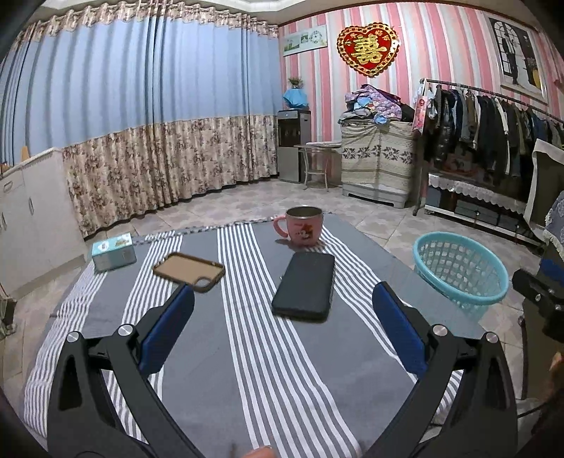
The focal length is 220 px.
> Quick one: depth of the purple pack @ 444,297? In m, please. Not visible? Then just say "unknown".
unknown
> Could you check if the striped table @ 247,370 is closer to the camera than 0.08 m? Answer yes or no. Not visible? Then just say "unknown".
no
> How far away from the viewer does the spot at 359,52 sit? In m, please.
Approximately 1.97 m.
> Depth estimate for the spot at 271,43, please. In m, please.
Looks like 2.49 m.
